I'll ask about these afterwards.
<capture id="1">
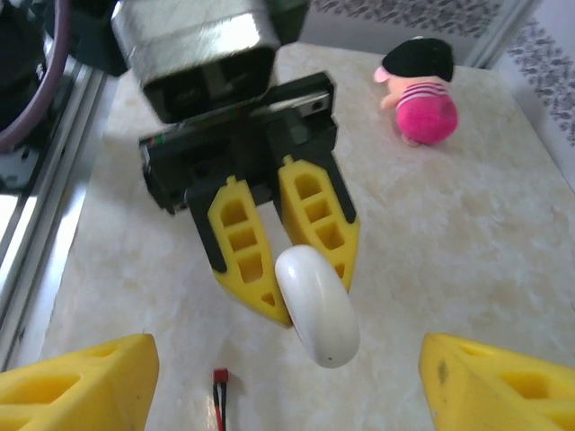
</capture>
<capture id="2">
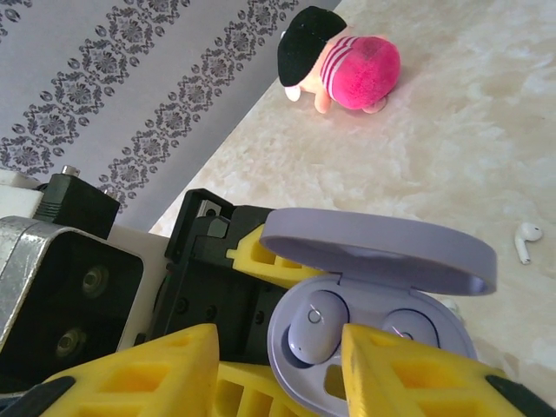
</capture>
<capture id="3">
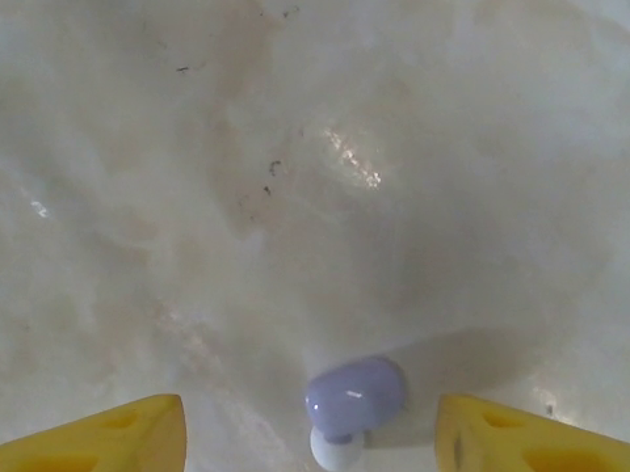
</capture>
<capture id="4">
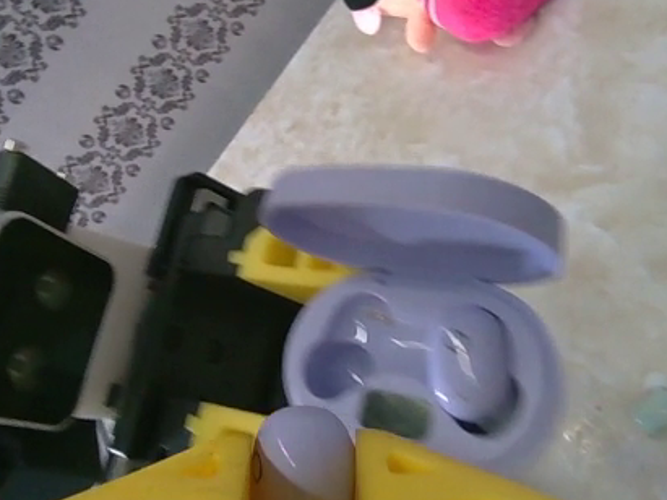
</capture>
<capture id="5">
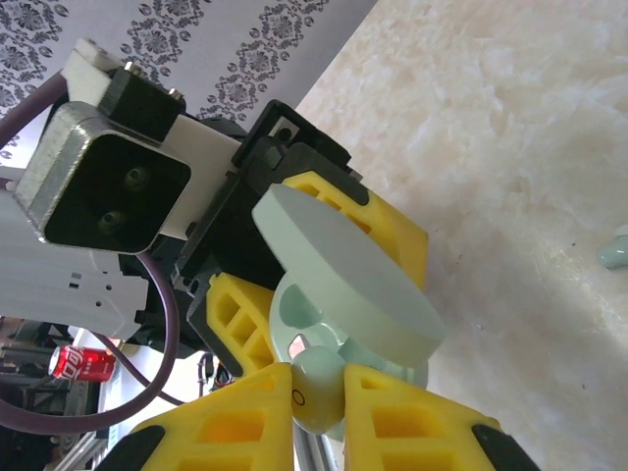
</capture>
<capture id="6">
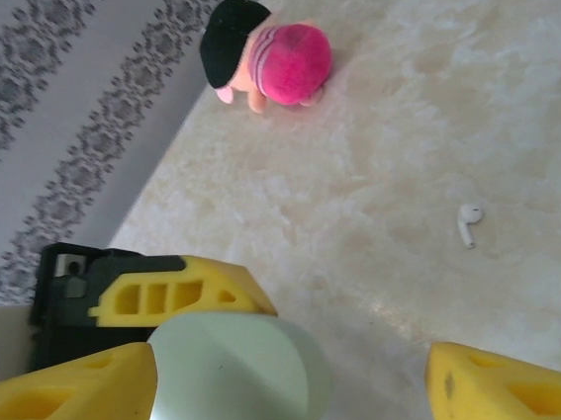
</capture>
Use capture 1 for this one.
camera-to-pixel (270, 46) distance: 12.3 cm
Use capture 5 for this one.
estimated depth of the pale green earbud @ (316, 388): 9.2 cm
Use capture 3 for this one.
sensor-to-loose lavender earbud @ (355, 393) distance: 12.3 cm
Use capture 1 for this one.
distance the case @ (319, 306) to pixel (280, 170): 5.9 cm
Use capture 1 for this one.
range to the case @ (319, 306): 12.6 cm
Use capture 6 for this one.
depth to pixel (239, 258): 42.1 cm
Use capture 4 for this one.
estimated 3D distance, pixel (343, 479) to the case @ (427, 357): 4.5 cm
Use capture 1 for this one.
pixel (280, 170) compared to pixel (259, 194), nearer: pixel (280, 170)
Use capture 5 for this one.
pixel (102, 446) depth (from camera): 76.9 cm
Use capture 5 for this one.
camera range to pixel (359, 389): 7.6 cm
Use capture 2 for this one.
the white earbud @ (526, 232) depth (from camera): 26.6 cm
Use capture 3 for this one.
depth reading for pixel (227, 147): 12.5 cm
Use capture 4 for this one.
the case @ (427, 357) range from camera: 12.6 cm
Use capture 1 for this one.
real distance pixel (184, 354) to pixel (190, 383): 2.7 cm
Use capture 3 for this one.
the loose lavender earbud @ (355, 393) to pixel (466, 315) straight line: 3.2 cm
